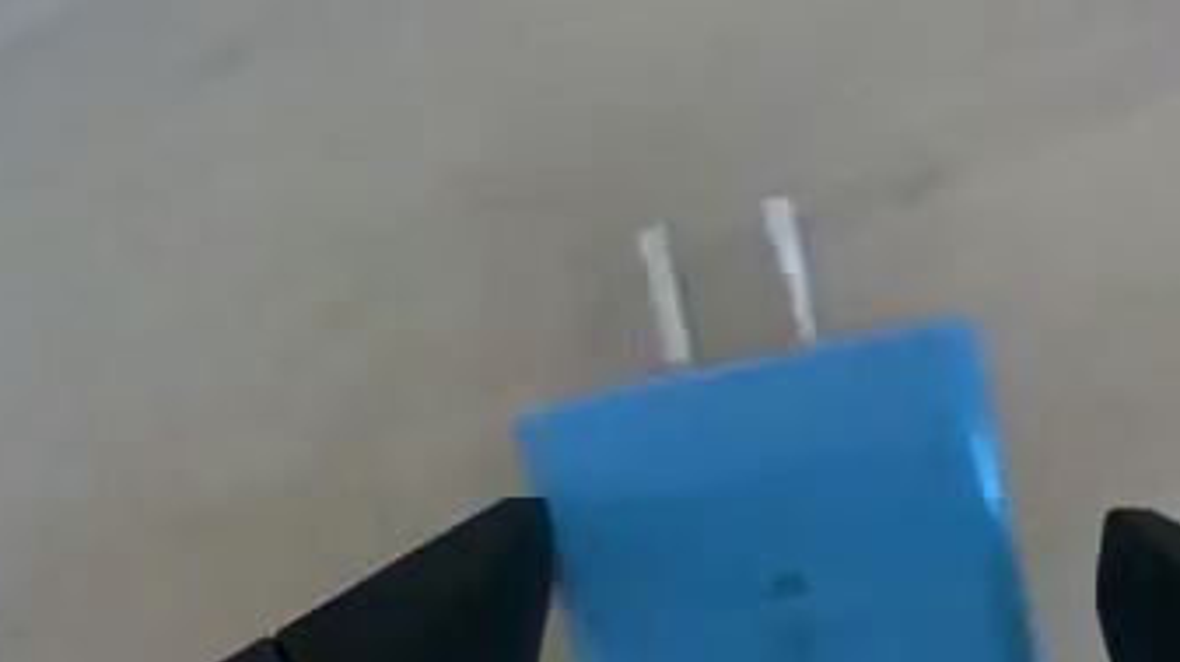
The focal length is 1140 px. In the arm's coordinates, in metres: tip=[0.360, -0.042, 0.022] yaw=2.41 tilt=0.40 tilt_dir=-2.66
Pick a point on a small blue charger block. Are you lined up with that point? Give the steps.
Small blue charger block: pixel (793, 646)
Spot straight below the gripper: (819, 552)
Error right in the picture: about -0.003 m
Error up in the picture: about -0.008 m
Picture right, in the arm's axes = (cos(yaw), sin(yaw)) = (cos(2.41), sin(2.41)) = (-0.744, 0.668)
Picture up, in the arm's axes = (-sin(yaw), cos(yaw)) = (-0.668, -0.744)
Move = error right * picture right + error up * picture up = -0.003 * (-0.744, 0.668) + (-0.008) * (-0.668, -0.744) = (0.008, 0.004) m
Goal = tip + move = (0.360, -0.042) + (0.008, 0.004) = (0.368, -0.038) m
Distance to move = sqrt(0.008^2 + 0.004^2) = 0.009 m
Lined up (within 0.02 m)? 0.009 < 0.02, so yes
